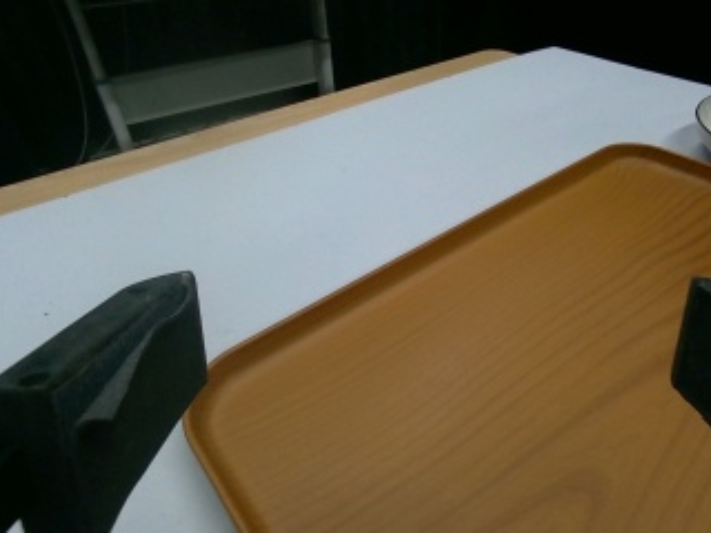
Operator: Next: the spot at pixel (427,101) or the spot at pixel (616,418), which is closer to the camera?
Robot: spot at pixel (616,418)
Operator: what is distance of the spot at pixel (367,294) to the camera
Give it in cm.
Robot: 26.4
Operator: Is the spot at pixel (401,114) or is the spot at pixel (469,161) the farther one from the camera?
Robot: spot at pixel (401,114)
Operator: If you measured straight from the spot at pixel (401,114) to the spot at pixel (227,47) with a ruler, what would you get? Give it in cm.
Robot: 140.4
